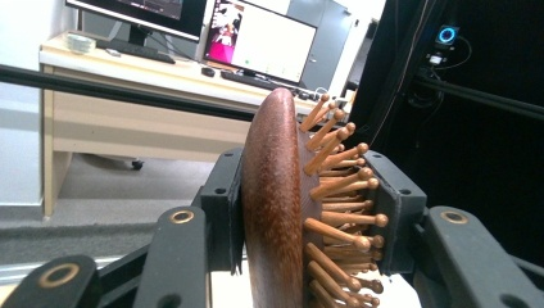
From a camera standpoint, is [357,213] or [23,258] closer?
[357,213]

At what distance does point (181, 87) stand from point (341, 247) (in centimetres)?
119.0

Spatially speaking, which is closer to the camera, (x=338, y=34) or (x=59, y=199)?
(x=59, y=199)

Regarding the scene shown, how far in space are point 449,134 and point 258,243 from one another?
1430 mm

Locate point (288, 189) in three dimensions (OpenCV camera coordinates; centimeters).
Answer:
(0.4, 0.9, 7.4)

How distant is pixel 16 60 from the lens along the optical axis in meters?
0.944

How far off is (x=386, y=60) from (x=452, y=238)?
1.362m

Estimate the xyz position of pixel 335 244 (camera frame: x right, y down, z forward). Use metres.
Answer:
(0.019, 0.028, 0.086)

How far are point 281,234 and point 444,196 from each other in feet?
4.716

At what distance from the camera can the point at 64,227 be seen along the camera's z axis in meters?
1.205

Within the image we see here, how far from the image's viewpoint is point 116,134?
4.000 feet

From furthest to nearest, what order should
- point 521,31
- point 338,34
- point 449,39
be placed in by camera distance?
1. point 338,34
2. point 449,39
3. point 521,31

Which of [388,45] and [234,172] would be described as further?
[388,45]

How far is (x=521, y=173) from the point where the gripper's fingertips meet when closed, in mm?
1278

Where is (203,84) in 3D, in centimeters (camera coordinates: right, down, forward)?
(-30.6, -30.9, 122.5)

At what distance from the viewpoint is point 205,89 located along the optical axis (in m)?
1.211

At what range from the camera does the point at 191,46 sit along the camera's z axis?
67.29 inches

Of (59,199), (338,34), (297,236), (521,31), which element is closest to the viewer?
(297,236)

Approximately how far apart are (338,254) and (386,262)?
1.4 cm

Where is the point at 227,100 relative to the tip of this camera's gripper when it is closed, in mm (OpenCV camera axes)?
(-215, -252, 1161)

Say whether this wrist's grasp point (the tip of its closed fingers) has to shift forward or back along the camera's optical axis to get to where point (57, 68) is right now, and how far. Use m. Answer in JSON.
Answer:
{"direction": "forward", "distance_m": 0.867}

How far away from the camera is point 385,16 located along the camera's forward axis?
115.4 cm

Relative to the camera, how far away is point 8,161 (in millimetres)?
1062

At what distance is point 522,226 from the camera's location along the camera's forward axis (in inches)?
39.80

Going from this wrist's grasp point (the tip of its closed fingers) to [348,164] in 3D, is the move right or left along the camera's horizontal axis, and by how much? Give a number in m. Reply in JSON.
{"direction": "right", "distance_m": 0.021}

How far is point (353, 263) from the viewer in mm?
86

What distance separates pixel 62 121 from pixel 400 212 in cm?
136.8
